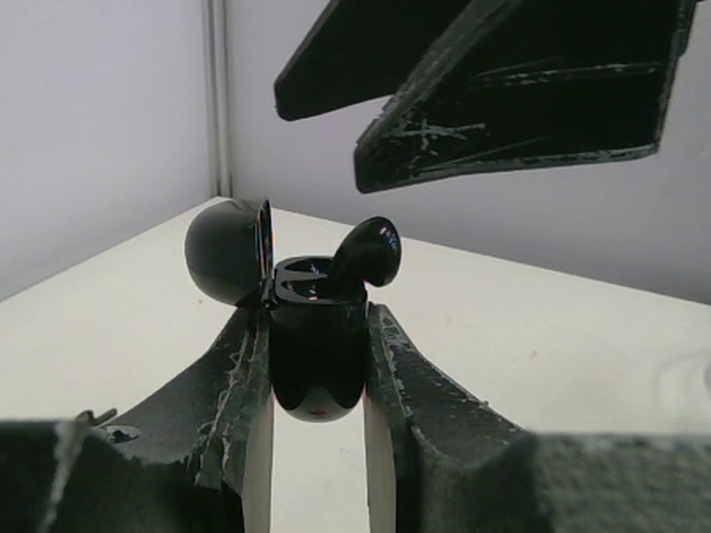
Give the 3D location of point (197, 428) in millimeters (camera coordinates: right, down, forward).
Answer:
(-19, 20, 75)

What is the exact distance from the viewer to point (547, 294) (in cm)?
72.9

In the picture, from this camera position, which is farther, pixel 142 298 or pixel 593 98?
pixel 142 298

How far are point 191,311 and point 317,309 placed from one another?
1.861 ft

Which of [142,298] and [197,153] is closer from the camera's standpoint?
[142,298]

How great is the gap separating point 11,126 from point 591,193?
0.68m

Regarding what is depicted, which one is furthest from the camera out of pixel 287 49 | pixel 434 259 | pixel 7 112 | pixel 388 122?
pixel 287 49

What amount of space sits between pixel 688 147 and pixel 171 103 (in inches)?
26.02

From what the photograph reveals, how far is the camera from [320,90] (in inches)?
8.02

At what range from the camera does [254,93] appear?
3.007 feet

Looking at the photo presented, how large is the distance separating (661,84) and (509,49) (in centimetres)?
4.0

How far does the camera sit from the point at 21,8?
24.43 inches

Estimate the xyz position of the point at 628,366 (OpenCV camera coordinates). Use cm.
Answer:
(26.0, 9.5, 60.6)

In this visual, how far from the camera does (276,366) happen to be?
0.405 ft

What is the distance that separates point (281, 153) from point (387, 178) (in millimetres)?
804

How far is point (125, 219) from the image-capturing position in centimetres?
83.1

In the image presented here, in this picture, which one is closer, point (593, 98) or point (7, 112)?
point (593, 98)

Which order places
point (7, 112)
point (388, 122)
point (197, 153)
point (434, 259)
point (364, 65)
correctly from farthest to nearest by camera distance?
1. point (197, 153)
2. point (434, 259)
3. point (7, 112)
4. point (364, 65)
5. point (388, 122)

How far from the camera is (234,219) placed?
12.5cm

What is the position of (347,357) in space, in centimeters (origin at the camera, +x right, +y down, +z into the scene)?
(-0.2, 1.8, 12.2)

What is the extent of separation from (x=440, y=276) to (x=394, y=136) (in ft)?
2.03

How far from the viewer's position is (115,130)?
30.66 inches

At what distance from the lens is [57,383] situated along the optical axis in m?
0.54
